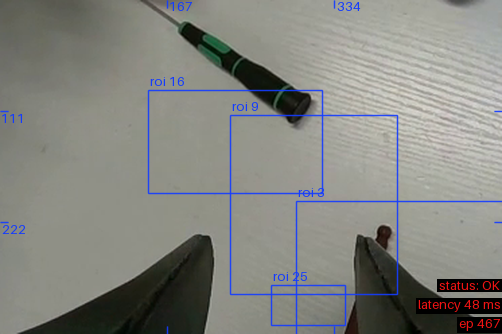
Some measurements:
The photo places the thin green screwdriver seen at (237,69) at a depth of 31.5 cm.
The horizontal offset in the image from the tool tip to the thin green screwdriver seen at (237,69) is 3.5 cm left.
